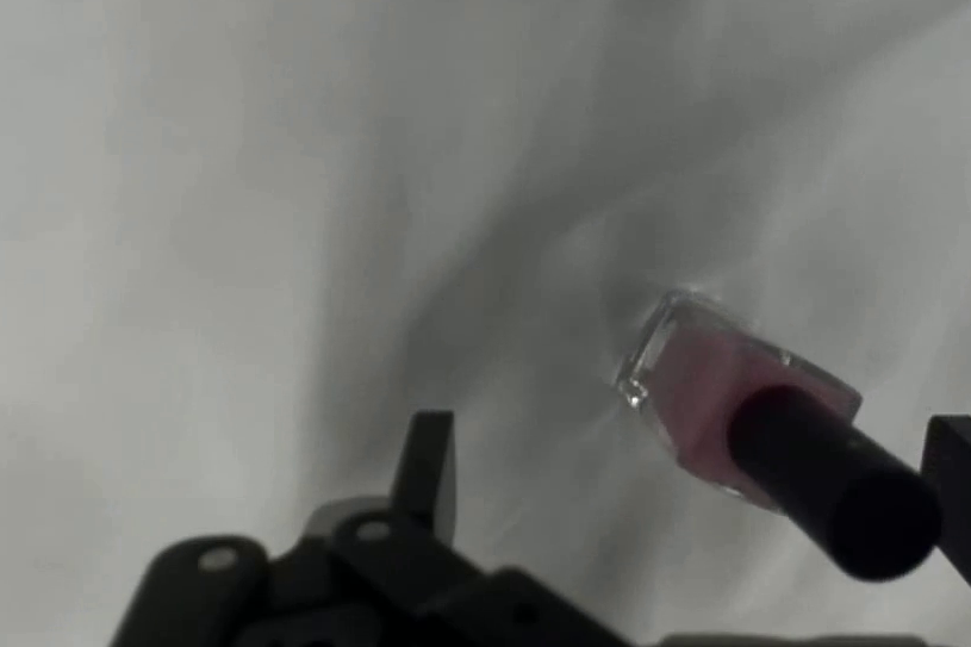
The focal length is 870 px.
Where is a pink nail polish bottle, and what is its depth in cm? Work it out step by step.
Position in the image: (701, 394)
Endpoints: (687, 472), (766, 341)
Size in pixels = √((766 - 687)² + (472 - 341)²) = 153 px
Actual size ≈ 2.7 cm
Distance = focal length · actual size / size in pixels = 870 · 2.7 / 153 = 15.4 cm
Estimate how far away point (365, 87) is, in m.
0.172
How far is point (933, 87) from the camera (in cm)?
18.8
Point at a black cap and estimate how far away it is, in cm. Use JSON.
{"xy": [832, 484], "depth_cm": 12.4}
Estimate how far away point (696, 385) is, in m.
0.159
